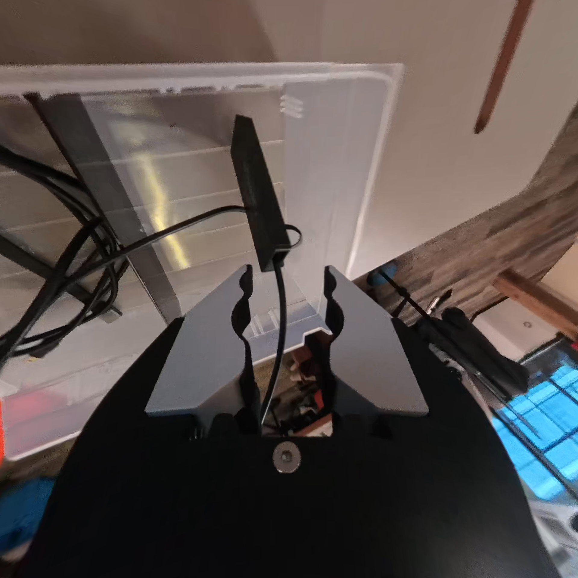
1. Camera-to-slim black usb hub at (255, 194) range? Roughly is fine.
Roughly 14 centimeters.
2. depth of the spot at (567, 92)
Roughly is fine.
Roughly 30 centimeters.
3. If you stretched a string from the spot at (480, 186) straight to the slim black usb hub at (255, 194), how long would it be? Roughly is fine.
Roughly 39 centimeters.
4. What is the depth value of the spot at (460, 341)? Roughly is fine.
Roughly 151 centimeters.
